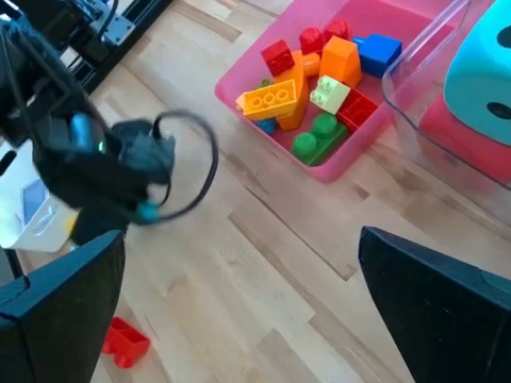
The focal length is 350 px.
<question>Moving sideways, through which edge could the pink tray located at <400, 19> leave the frame only after the longer trip: right or left?</question>
<answer>left</answer>
<question>To centre the pink tray located at <400, 19> in a zoomed-in view, which direction should the view window pan, left or right?</question>
<answer>right</answer>
